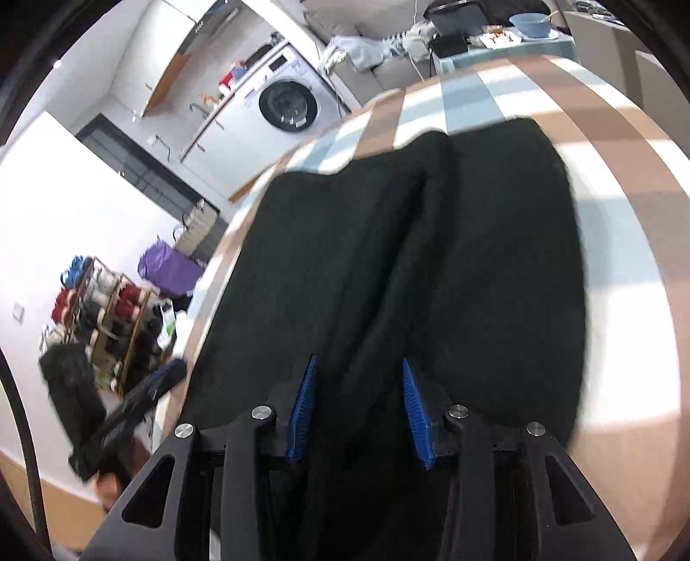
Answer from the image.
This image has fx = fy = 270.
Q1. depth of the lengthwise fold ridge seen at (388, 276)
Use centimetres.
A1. 16.1 cm, roughly.

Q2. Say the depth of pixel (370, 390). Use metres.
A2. Looks like 0.132 m.

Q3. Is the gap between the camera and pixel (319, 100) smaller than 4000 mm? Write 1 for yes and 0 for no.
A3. 1

